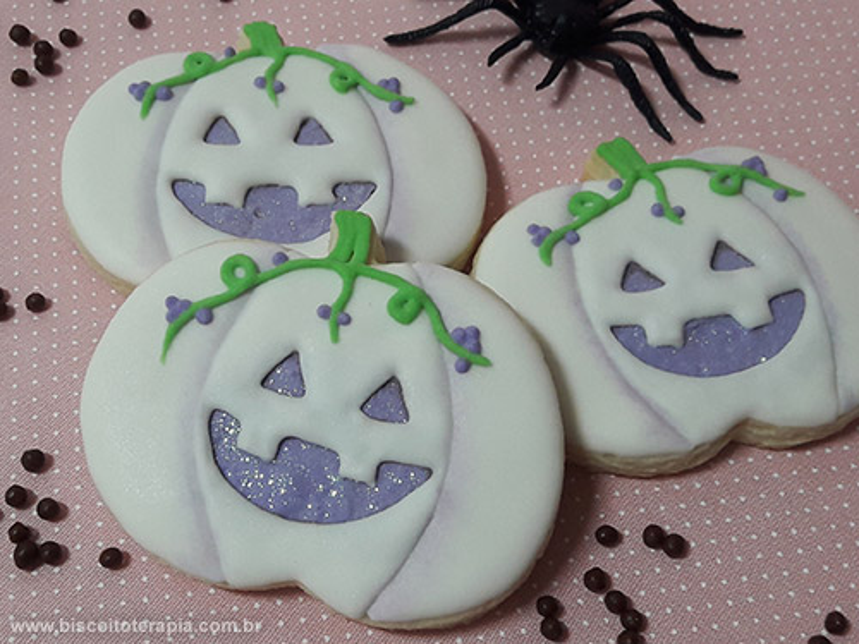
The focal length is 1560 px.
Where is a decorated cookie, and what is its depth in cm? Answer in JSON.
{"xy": [328, 430], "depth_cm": 25.7}
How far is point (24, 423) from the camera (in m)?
0.280
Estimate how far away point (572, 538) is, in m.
0.274
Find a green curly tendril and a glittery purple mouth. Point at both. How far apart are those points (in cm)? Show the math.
Green curly tendril: pixel (347, 272), depth ≈ 26.4 cm
Glittery purple mouth: pixel (306, 478), depth ≈ 25.7 cm
Gap across the image ≈ 3.5 cm
Depth gap = 26.4 − 25.7 = 0.7 cm
Distance = √(gap across the image² + depth gap²) = √(3.5² + 0.7²) = 3.6 cm
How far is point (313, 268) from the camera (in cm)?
26.7
